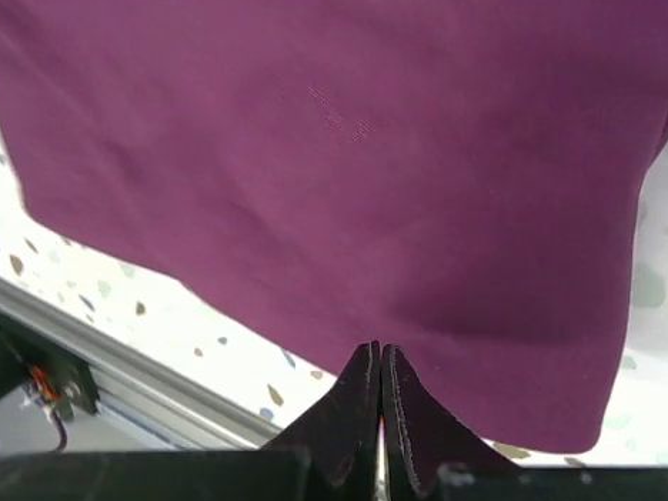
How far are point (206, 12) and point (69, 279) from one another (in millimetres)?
321

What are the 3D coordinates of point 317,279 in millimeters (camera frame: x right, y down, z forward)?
(-5, 10, 195)

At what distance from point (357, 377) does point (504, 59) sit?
0.267 ft

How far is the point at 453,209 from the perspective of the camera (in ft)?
0.501

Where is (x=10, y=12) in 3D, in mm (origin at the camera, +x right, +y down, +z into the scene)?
(-114, -84, 214)

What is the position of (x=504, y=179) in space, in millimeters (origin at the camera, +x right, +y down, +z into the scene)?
(45, -19, 145)

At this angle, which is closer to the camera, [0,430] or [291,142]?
[291,142]

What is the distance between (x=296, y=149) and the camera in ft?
0.557

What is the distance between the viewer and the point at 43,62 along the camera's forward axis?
0.217 meters

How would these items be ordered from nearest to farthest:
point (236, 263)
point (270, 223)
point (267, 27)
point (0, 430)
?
point (267, 27) → point (270, 223) → point (236, 263) → point (0, 430)

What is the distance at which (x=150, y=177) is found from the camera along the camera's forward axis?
21.3cm

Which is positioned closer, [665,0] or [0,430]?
[665,0]

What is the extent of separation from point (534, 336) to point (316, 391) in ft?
0.623

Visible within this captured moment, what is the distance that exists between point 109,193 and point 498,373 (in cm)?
16.0

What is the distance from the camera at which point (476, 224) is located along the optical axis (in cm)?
15.2

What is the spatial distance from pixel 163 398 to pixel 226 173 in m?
0.309

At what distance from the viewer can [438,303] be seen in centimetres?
16.6

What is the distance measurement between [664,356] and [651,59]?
119 mm

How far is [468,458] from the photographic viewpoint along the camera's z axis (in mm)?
75

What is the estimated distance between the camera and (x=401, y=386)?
0.108m

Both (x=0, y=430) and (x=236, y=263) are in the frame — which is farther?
(x=0, y=430)

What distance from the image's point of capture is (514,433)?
7.12 inches

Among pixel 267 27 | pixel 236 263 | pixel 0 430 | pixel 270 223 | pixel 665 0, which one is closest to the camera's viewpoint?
pixel 665 0
